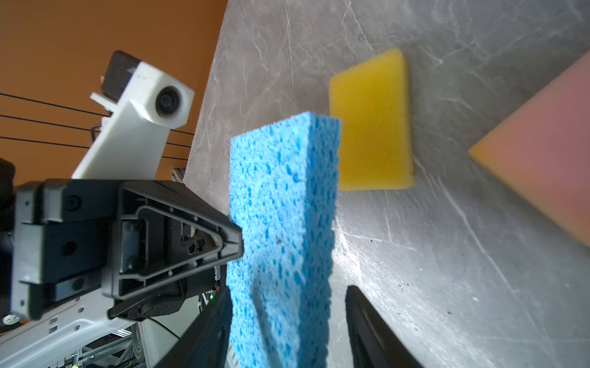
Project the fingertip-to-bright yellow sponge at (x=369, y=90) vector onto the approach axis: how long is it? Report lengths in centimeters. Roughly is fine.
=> 14 centimeters
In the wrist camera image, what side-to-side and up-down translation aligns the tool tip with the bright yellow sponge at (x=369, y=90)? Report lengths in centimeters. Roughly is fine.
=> right 8 centimeters; up 7 centimeters
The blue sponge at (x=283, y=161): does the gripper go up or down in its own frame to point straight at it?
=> up
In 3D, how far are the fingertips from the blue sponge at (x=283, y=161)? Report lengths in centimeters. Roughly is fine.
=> 6 centimeters
